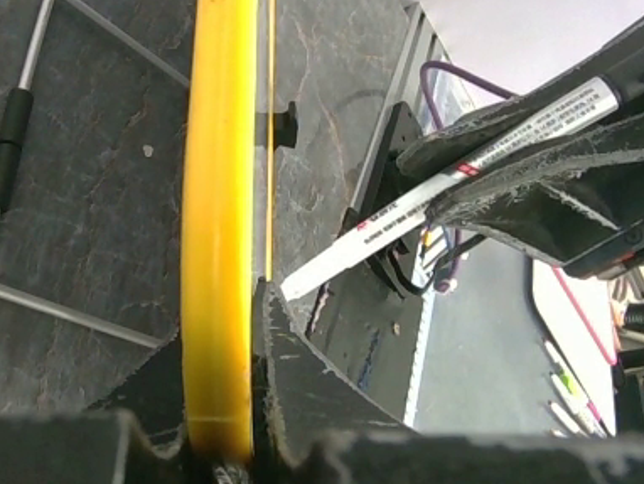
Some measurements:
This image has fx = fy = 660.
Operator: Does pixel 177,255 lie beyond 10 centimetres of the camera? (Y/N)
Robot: Y.
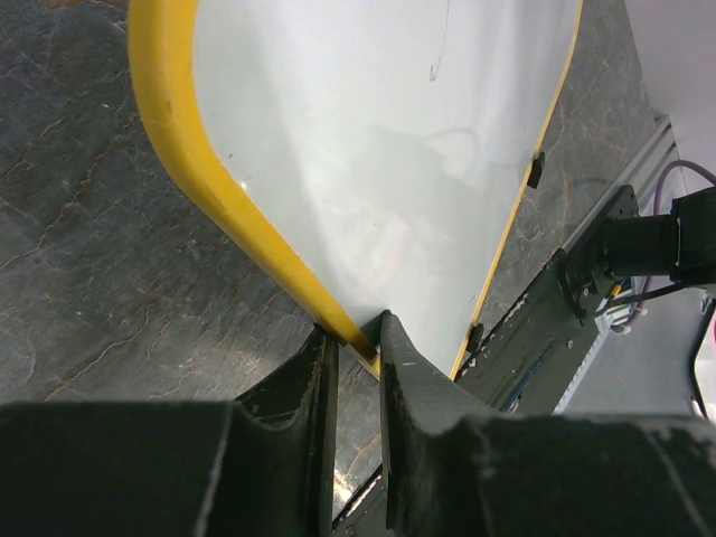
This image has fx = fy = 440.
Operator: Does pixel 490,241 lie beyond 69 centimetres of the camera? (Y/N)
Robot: N.
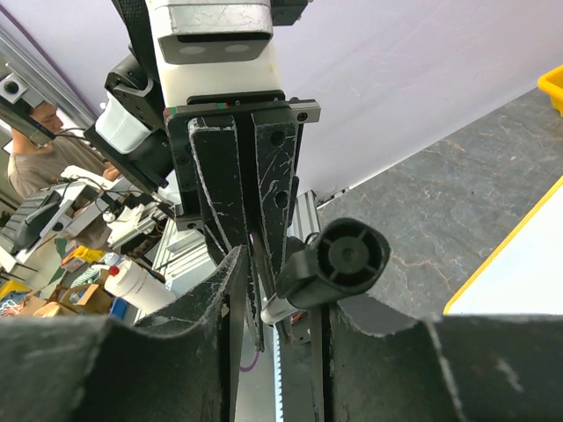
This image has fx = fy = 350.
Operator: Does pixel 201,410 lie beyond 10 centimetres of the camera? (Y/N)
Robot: N.
